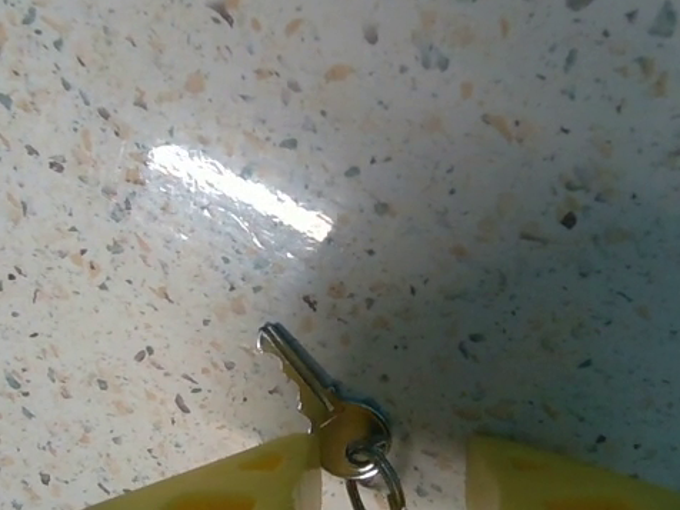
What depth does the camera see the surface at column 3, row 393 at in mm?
About 120 mm.

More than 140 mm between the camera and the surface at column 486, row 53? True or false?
false

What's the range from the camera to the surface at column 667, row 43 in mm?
61 mm or so.

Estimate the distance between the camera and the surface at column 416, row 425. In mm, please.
I'd estimate 91 mm.

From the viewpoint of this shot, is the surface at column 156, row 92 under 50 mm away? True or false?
false

